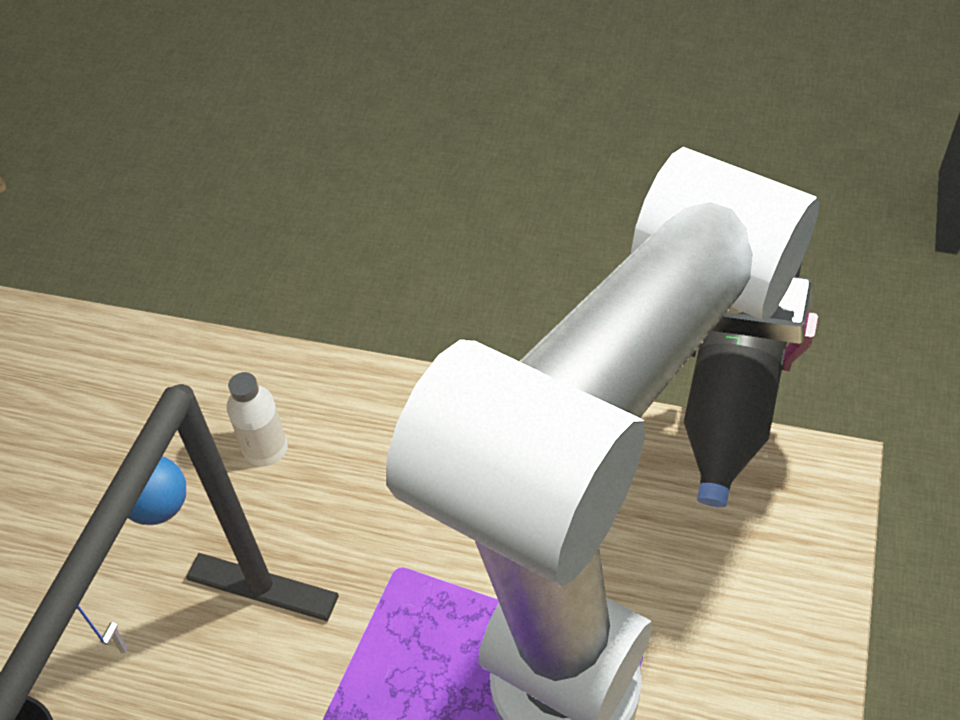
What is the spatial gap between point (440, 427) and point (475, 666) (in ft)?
1.848

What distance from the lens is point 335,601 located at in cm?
124.2

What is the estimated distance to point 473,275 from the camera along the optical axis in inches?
95.24

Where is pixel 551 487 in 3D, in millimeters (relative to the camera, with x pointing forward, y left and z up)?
(673, -40, -71)

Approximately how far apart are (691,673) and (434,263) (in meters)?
1.388

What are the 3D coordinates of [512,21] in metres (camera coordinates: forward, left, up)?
(2.887, -0.077, 0.806)

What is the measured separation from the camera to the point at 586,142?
262.9cm

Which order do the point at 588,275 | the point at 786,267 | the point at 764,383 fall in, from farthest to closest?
the point at 588,275
the point at 764,383
the point at 786,267

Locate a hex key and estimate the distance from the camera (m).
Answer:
(115, 635), 0.963 m

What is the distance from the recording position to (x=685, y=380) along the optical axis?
7.351ft

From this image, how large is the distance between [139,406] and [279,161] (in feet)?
4.352

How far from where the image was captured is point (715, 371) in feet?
4.029

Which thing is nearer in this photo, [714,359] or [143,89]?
[714,359]

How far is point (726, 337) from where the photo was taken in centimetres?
123.8

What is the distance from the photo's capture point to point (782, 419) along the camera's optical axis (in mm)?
2179

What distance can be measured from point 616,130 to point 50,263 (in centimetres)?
123.0

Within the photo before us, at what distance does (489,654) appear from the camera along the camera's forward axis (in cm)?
107.0

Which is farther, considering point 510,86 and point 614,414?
point 510,86
